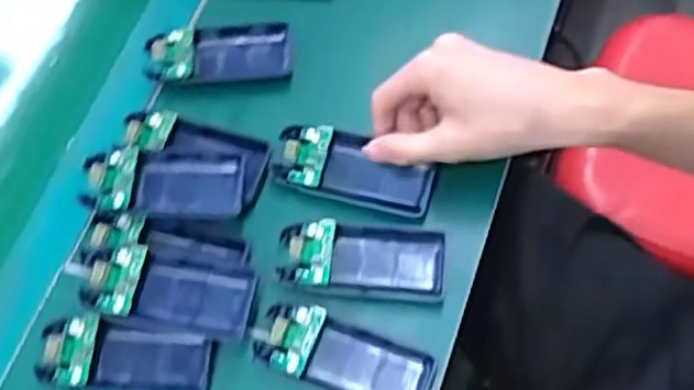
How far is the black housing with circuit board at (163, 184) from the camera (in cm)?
47.7
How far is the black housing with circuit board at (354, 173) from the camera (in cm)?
48.2
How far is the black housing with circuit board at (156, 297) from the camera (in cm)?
44.8
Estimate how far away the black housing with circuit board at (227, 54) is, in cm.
52.8
